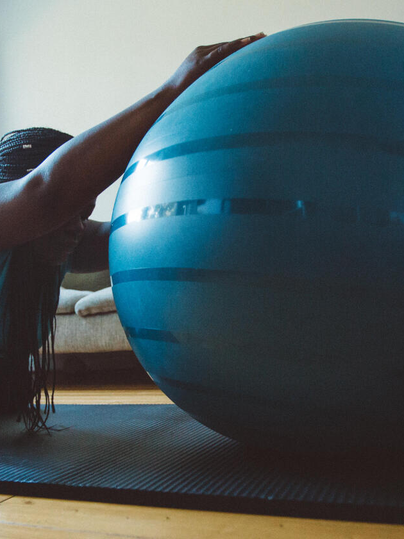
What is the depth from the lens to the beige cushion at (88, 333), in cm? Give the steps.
Edges: (55, 336), (126, 334)
True size across the view ≈ 33.7 cm
Size in pixels = √((126 − 55)² + (336 − 334)²) = 71 px
Focal length ≈ 570 px
Depth = focal length × true size / size in pixels = 570 × 33.7 / 71 = 270.5 cm
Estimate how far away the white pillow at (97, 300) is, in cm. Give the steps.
Edges: (74, 308), (114, 300)
True size across the view ≈ 19.2 cm
Size in pixels = √((114 − 74)² + (308 − 300)²) = 41 px
Depth = focal length × true size / size in pixels = 570 × 19.2 / 41 = 266.9 cm
